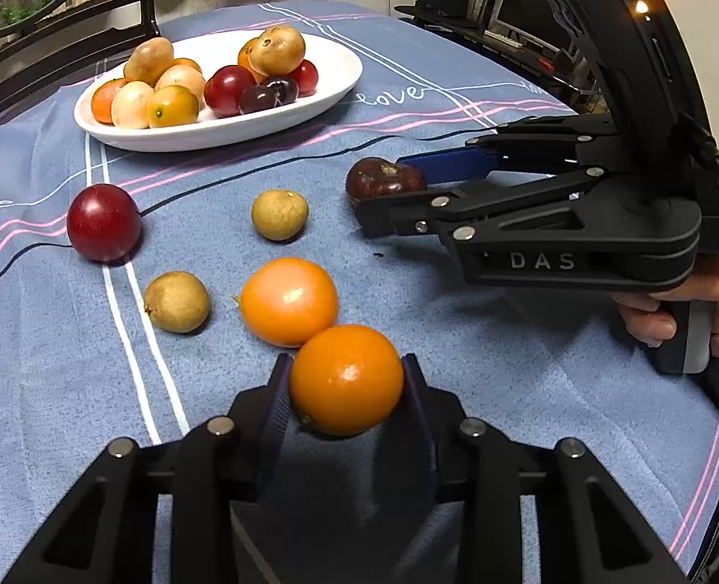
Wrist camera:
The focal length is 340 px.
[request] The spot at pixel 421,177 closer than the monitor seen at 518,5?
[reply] Yes
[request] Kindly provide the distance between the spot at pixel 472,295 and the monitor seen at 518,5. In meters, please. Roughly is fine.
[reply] 1.58
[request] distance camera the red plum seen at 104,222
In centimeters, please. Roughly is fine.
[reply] 12
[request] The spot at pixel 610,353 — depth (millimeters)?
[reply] 152
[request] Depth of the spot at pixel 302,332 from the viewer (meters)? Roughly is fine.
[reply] 0.12
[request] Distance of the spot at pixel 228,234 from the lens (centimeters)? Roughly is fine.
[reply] 16
